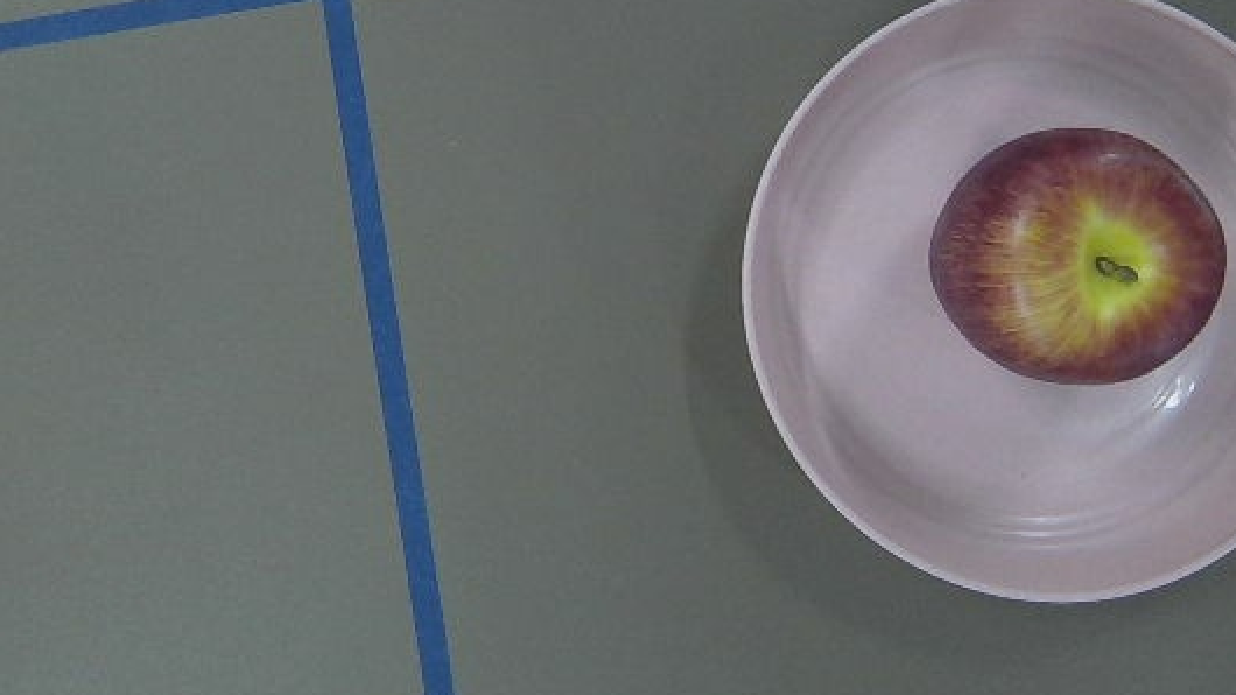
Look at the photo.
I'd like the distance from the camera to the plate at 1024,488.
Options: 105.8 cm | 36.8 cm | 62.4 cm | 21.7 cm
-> 36.8 cm
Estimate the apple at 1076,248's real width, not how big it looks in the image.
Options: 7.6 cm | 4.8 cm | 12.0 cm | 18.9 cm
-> 7.6 cm
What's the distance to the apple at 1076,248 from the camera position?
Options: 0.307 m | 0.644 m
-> 0.307 m
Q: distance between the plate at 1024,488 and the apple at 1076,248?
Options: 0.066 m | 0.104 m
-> 0.104 m
